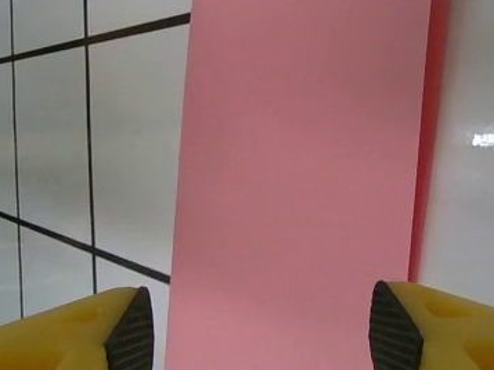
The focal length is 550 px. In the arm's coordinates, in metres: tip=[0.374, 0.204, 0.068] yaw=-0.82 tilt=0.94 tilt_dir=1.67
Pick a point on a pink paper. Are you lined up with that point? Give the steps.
Pink paper: pixel (300, 154)
Going straight down, the gripper lands at: (434, 258)
Offset right in the picture ≈ -0.040 m
Offset up in the picture ≈ 0.025 m
Picture right, in the arm's axes = (cos(yaw), sin(yaw)) = (cos(-0.82), sin(-0.82)) = (0.682, -0.731)
Picture up, in the arm's axes = (-sin(yaw), cos(yaw)) = (0.731, 0.682)
Move = offset right × picture right + offset up × picture up = -0.040 × (0.682, -0.731) + 0.025 × (0.731, 0.682) = (-0.009, 0.046) m
Goal = tip + move = (0.374, 0.204) + (-0.009, 0.046) = (0.365, 0.250) m
Distance to move = √((-0.009)² + 0.046²) = 0.047 m
Lined up (within 0.02 m)? 0.047 ≥ 0.02, so no
